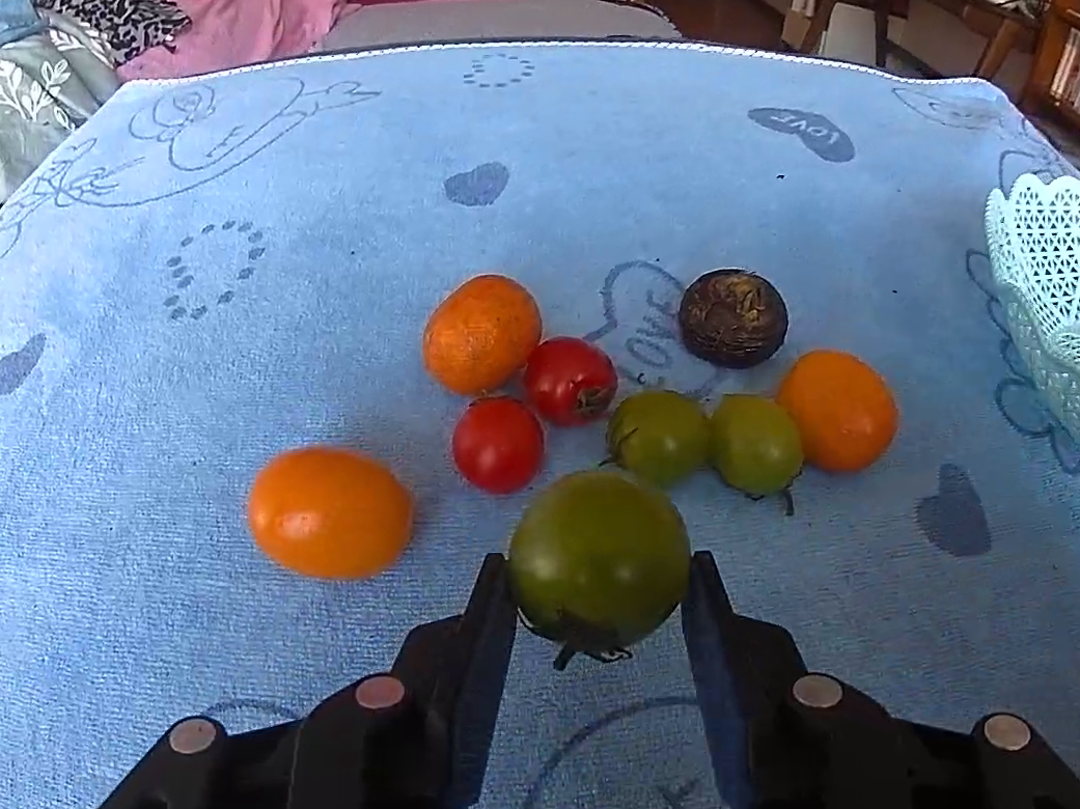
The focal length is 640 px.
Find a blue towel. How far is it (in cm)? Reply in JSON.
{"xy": [85, 553], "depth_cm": 15.0}
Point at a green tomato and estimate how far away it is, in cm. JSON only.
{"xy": [599, 558], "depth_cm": 10.3}
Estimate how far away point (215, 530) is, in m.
0.16
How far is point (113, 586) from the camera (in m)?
0.15
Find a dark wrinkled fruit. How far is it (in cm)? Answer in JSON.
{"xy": [734, 316], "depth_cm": 21.8}
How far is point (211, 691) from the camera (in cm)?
13.5
